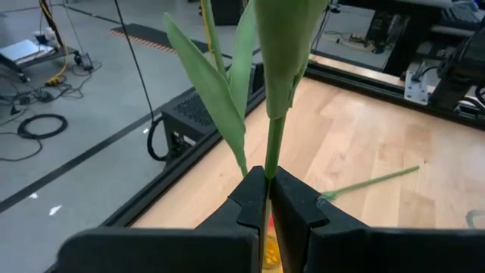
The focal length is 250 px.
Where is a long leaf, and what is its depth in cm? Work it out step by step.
Location: (209, 83)
Endpoints: (200, 97), (227, 82)
Apparent span = sqrt((227 - 200)**2 + (97 - 82)**2) = 31 px
Actual span ~ 1.9 cm
Distance from the camera = focal length * actual span / apparent span = 250 * 1.9 / 31 = 15.3 cm
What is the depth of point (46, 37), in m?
2.363
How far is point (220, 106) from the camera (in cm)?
14.9
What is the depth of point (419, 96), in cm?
58.2
